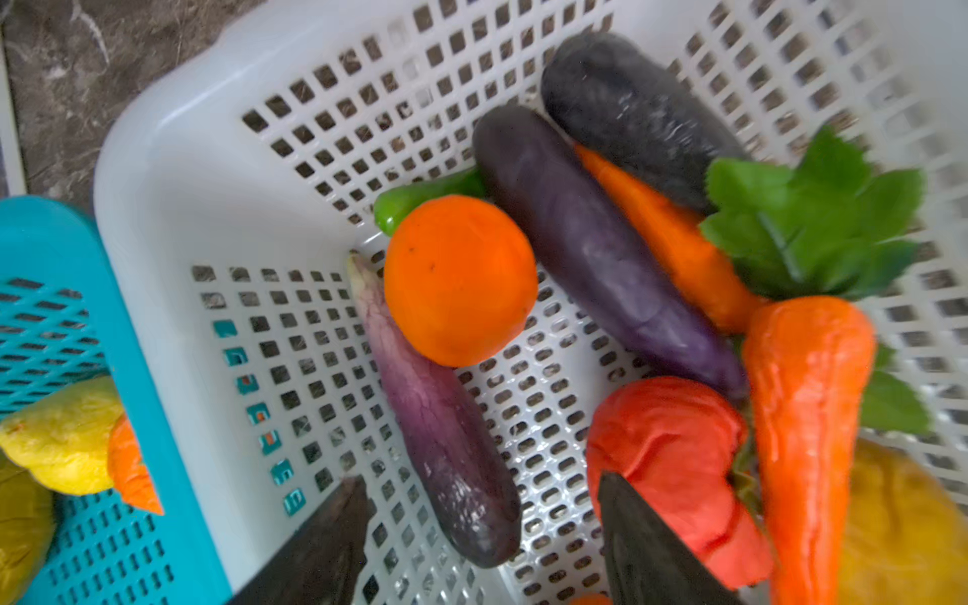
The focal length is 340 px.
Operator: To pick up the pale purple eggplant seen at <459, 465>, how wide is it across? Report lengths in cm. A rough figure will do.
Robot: 4
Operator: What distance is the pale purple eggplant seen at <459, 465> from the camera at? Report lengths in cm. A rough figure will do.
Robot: 16
